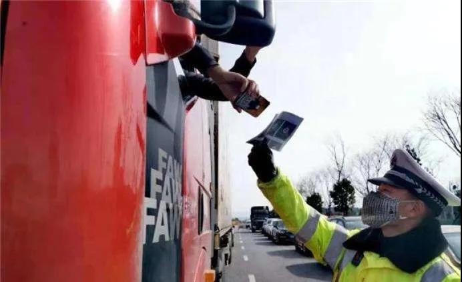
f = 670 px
Prompt: Where along the depth axis is the jacket collar, counting from the camera? Answer in a sentence.
Response: The jacket collar lies at roughly 188 centimeters from the camera.

Prompt: How far away does the face mask at [380, 209] sit from the point where this was shot? Answer in a sentence.
Response: The scene depth at the face mask at [380, 209] is 200 centimeters.

Prompt: Say the depth of the black glove. Answer in a sentence.
Response: The scene depth at the black glove is 195 centimeters.

Prompt: Camera-to-pixel [3, 45] range? Answer in a sentence.
Response: Pixel [3, 45] lies at roughly 133 centimeters from the camera.

Prompt: Find the distance between pixel [415, 178] and the camera. Answer in a sentence.
Response: The estimated depth of pixel [415, 178] from the camera is 193 centimeters.

Prompt: Could you estimate how far pixel [7, 5] is from the camera? Answer in a sentence.
Response: In this image, the depth of pixel [7, 5] is roughly 135 centimeters.

Prompt: What's the length of the vector from the jacket collar at [403, 245] to the face mask at [380, 209]? Answer in a sentence.
Response: The vector from the jacket collar at [403, 245] to the face mask at [380, 209] has a length of 15 centimeters.

Prompt: Give me the depth of pixel [22, 99]. Answer in a sentence.
Response: Pixel [22, 99] has a depth from the camera of 130 centimeters.

